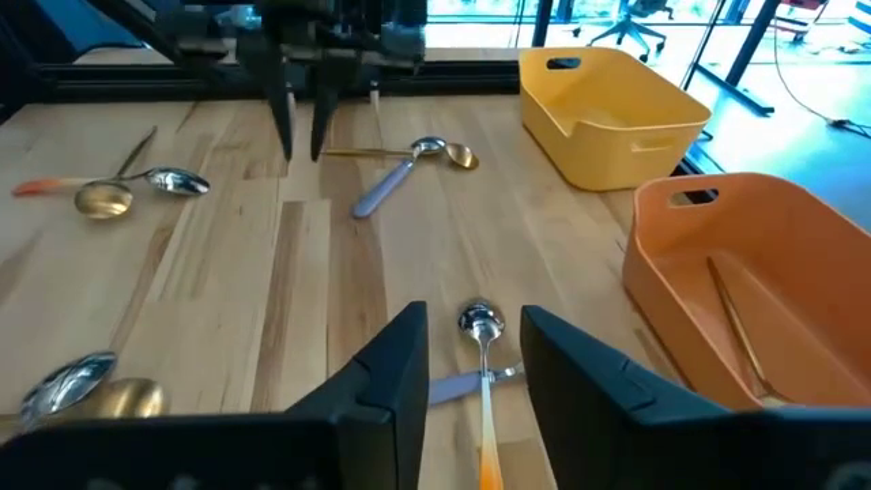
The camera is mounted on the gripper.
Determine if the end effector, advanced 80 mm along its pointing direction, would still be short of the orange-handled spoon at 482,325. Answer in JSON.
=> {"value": true}
